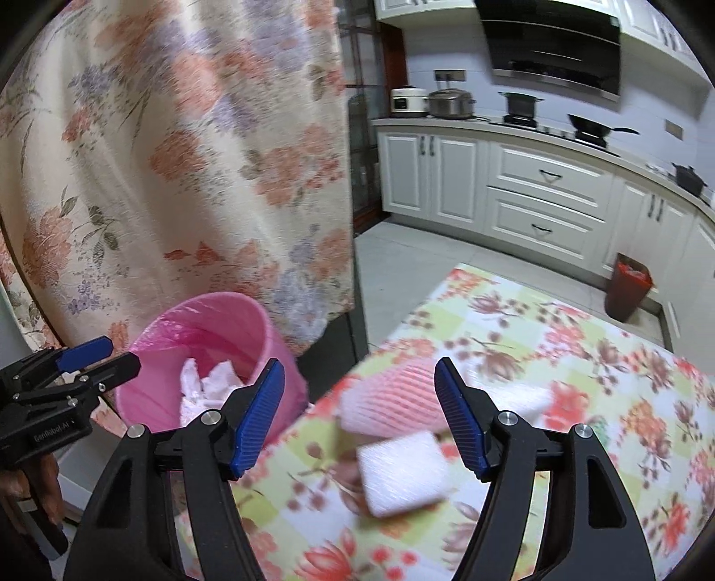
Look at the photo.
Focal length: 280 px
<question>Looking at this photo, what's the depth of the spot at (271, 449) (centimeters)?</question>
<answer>around 25.6 cm</answer>
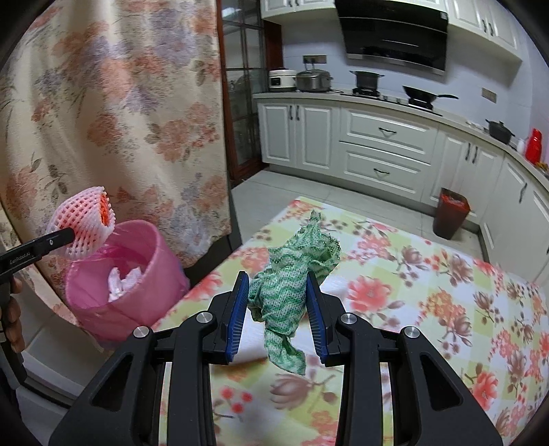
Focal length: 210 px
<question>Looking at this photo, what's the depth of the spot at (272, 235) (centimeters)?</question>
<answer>around 43.3 cm</answer>
